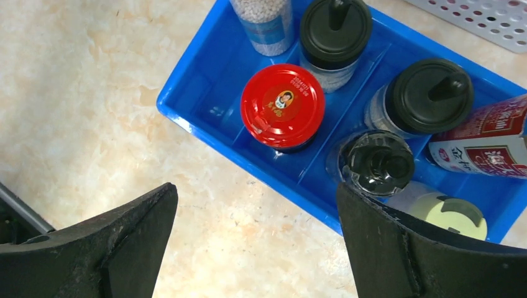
Operator: teleop here, will the red-lidded jar fit between the pads at 10 centimeters open?
Robot: yes
Operator: Which is the closer of the two, the tray at [198, 100] or the red-lidded jar?
Robot: The red-lidded jar, by the look of it.
Operator: How far apart are the tray at [198, 100] and the red-lidded jar at [282, 108] in real space, point to point?
Robot: Straight line: 17 centimeters.
